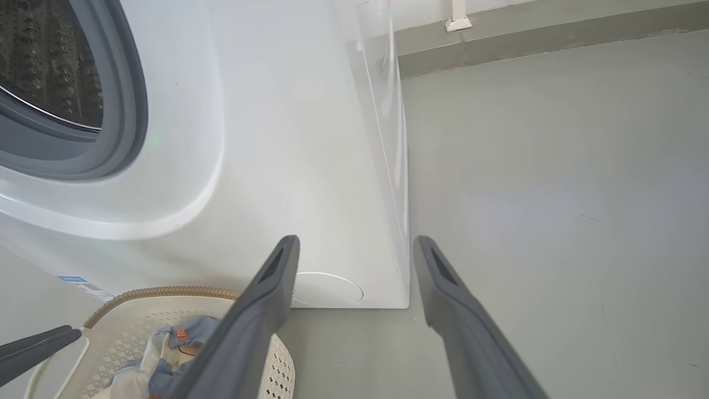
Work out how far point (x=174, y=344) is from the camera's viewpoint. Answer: 0.331 m
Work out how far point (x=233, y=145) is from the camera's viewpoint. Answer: 0.189 m
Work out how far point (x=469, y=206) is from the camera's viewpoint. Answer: 0.485 m
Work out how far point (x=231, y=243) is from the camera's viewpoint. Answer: 0.284 m
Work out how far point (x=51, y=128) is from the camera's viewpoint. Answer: 0.292 m
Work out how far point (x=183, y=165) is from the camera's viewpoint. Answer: 0.235 m
